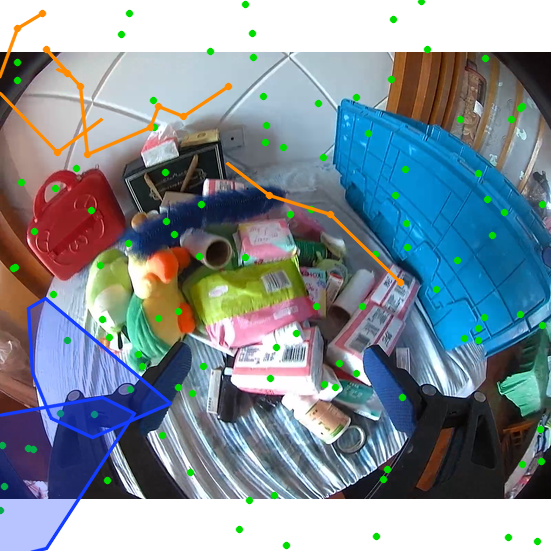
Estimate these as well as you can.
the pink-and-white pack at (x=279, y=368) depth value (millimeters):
254
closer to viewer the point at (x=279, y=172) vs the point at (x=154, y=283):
point at (x=154, y=283)
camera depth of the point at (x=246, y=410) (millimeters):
296
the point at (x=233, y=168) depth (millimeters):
658
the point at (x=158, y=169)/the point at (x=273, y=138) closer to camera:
point at (x=158, y=169)
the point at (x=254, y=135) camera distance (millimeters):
585
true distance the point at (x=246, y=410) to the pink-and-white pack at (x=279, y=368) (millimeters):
116
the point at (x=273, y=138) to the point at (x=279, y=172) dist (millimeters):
134
